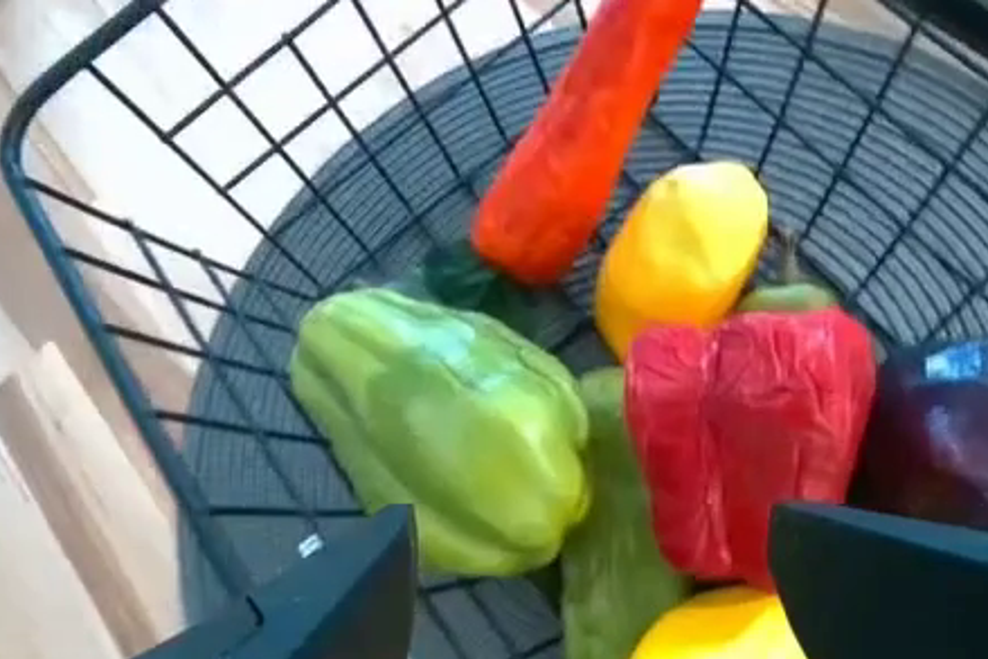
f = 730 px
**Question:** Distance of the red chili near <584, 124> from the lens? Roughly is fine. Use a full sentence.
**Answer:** The z-distance from the camera to the red chili near <584, 124> is 24 cm.

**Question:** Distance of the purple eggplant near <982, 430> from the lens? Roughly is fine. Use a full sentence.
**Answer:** The z-distance from the camera to the purple eggplant near <982, 430> is 19 cm.

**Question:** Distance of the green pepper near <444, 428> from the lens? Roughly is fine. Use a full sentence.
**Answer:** The z-distance from the camera to the green pepper near <444, 428> is 19 cm.

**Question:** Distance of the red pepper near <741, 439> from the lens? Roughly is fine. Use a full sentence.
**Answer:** The z-distance from the camera to the red pepper near <741, 439> is 18 cm.

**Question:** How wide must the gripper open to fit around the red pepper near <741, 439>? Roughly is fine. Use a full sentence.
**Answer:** The width of the red pepper near <741, 439> is 5 cm.

